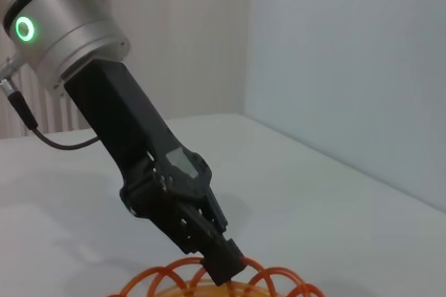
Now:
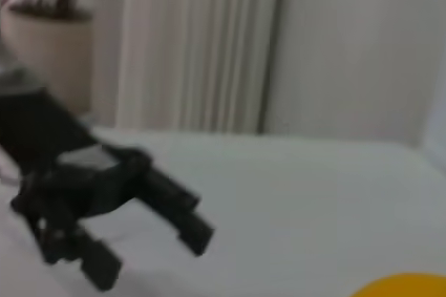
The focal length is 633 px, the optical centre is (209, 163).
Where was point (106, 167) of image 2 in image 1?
moved
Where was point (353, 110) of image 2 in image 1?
[186, 100]
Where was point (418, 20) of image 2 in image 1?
[224, 3]
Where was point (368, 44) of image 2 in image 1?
[187, 35]
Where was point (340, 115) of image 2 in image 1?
[176, 108]
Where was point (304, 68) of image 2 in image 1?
[135, 72]
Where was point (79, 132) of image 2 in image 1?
moved
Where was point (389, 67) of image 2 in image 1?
[209, 52]
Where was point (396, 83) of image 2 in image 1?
[217, 65]
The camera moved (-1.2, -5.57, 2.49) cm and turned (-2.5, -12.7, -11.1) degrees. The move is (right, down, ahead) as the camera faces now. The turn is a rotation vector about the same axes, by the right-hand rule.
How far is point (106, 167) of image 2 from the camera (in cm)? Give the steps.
In image 1: it moved, so can't triangulate
Depth by eye ≈ 34.8 cm
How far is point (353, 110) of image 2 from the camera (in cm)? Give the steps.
In image 1: (186, 100)
Lens distortion: small
Without the rotation = (186, 100) rotated by (2.5, 12.7, 11.1) degrees = (343, 81)
Disparity in y = 81 − 110 = -29 px
Pixels from centre = 81 − 163 = -82 px
Depth = (focal length × move down − pixels from centre × move ahead) ÷ disparity = (633 × (-5.57) − (-82) × 2.49) ÷ (-29) = (-3525.81 − (-204.18)) ÷ (-29) = -3321.63 ÷ (-29) = 114.5 cm
